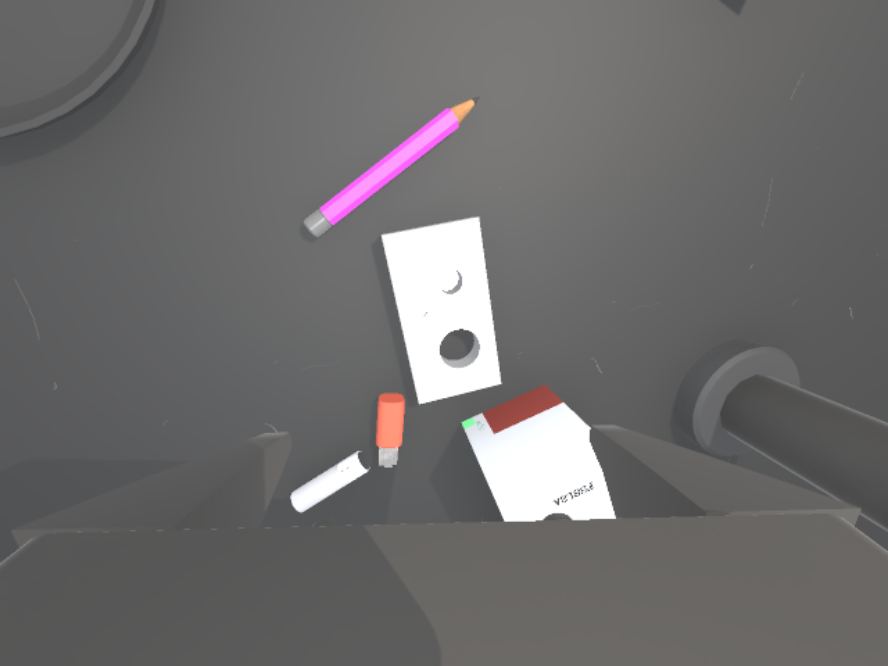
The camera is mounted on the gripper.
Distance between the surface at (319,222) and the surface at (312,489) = 16 cm
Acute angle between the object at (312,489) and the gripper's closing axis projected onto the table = 30 deg
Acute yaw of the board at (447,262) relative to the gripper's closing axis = 81 deg
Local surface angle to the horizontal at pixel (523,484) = 0 deg
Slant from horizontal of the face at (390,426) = 0 deg
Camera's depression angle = 70 deg
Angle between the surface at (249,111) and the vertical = 90 deg
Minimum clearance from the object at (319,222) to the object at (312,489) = 13 cm
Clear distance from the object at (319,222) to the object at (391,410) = 10 cm
